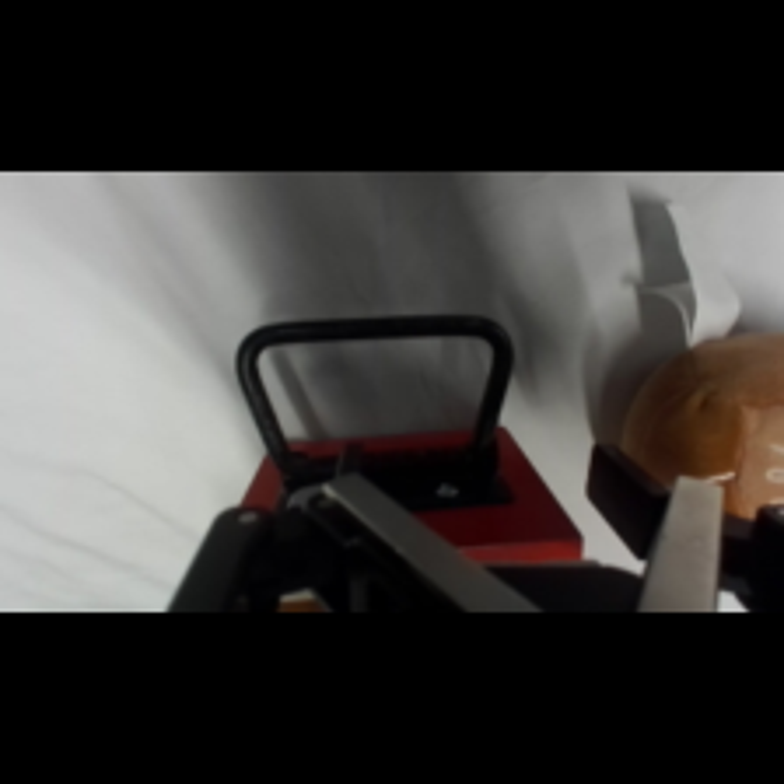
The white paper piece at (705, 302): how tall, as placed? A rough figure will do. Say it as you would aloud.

Twenty-eight millimetres.

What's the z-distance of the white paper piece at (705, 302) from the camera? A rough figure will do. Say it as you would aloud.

One hundred seventy-four millimetres.

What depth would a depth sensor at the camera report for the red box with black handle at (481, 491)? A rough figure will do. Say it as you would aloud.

One hundred sixty millimetres.

